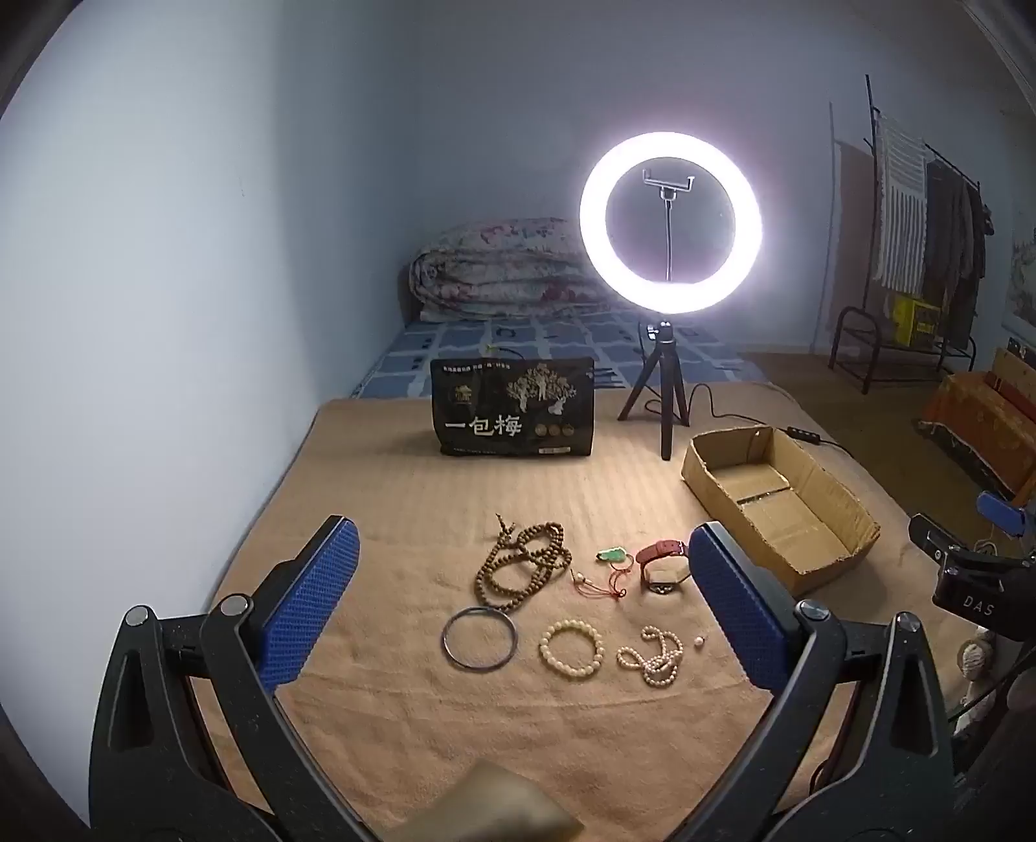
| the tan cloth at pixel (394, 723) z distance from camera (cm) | 24.4 |
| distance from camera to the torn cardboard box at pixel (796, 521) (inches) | 16.4 |
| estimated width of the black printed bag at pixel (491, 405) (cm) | 14.0 |
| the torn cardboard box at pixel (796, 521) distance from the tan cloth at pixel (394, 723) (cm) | 51.2 |
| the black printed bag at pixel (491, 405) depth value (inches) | 22.6 |
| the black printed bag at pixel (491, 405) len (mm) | 232 |
